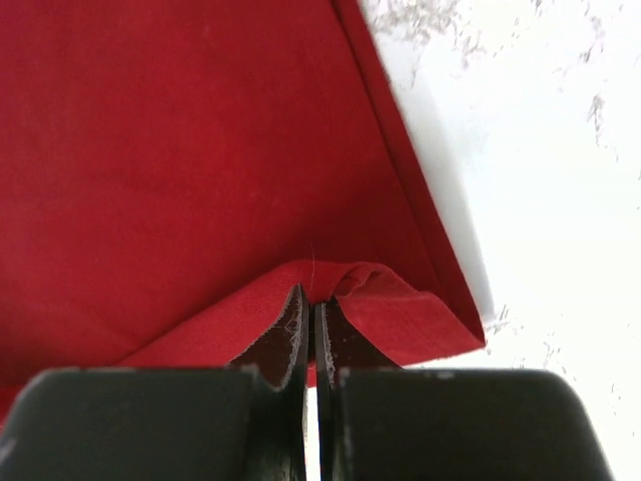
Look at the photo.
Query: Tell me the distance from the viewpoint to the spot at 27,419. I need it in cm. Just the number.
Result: 3
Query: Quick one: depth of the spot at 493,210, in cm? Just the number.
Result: 19
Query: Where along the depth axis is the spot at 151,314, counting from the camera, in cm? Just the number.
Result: 28
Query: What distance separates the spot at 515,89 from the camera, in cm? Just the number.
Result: 17
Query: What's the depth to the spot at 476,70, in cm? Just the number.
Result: 17
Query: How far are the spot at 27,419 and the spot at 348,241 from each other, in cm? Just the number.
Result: 19
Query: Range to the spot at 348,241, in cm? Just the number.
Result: 22
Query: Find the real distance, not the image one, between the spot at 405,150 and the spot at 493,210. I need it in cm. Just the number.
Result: 5
